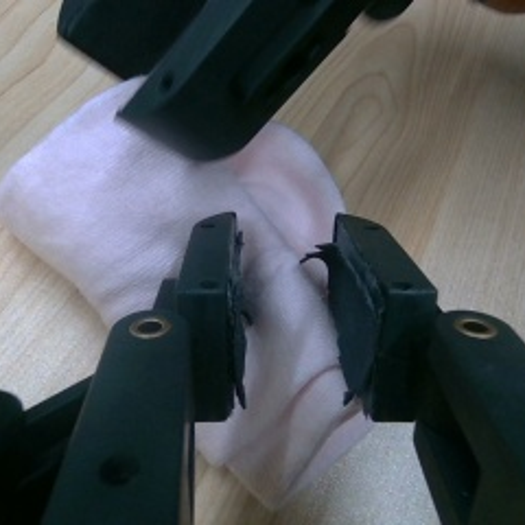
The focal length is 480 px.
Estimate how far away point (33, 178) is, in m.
0.101
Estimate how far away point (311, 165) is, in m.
0.105
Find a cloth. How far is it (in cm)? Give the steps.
Location: (101, 202)
Edges: (87, 105), (367, 429)
Apparent size = sqrt((367 - 87)^2 + (429 - 105)^2) = 428 px
Physical size: about 9.0 cm
Depth = focal length * physical size / apparent size = 480 * 9.0 / 428 = 10.1 cm
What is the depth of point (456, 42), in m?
0.192
